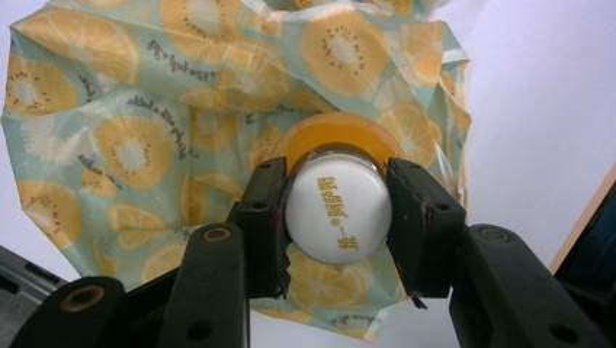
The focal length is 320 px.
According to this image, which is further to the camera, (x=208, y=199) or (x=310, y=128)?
(x=208, y=199)

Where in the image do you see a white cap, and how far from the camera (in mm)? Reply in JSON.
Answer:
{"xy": [337, 210], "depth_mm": 93}

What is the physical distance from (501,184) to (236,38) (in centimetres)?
21.9

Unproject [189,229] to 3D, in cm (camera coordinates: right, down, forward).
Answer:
(-8.7, 4.1, 23.1)

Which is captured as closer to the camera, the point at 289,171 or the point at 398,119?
the point at 289,171

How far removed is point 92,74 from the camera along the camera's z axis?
0.174 m

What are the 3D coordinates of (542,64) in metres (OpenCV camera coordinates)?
(0.174, -0.082, 0.232)

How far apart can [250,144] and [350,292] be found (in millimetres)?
128

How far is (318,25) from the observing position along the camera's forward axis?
0.561 ft

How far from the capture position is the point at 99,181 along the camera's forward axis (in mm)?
201

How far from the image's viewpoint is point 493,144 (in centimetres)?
24.1

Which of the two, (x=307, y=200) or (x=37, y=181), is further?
(x=37, y=181)

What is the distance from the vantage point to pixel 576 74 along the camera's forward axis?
9.10 inches

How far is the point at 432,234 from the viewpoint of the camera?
0.075m

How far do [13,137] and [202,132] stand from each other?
0.343 ft

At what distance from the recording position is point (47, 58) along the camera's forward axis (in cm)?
16.0

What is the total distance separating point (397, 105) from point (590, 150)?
0.171m

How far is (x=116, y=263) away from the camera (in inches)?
8.36
